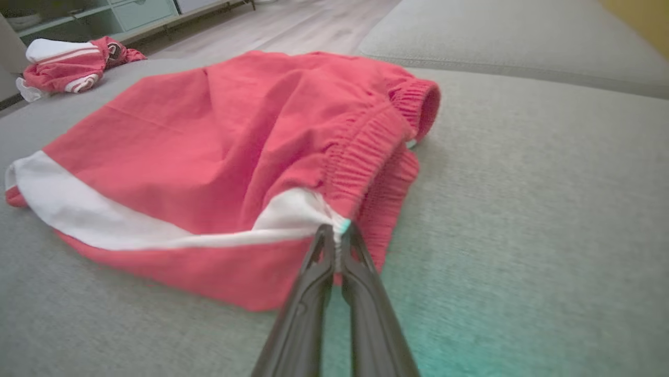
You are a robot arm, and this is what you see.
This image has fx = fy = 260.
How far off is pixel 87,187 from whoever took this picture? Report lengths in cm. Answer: 16.6 centimeters
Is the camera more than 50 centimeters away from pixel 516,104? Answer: no
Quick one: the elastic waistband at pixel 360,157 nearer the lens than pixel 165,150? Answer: yes
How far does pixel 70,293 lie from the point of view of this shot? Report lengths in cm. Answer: 13.9 centimeters
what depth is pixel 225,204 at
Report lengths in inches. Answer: 5.4 inches
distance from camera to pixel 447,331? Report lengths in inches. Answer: 4.2 inches
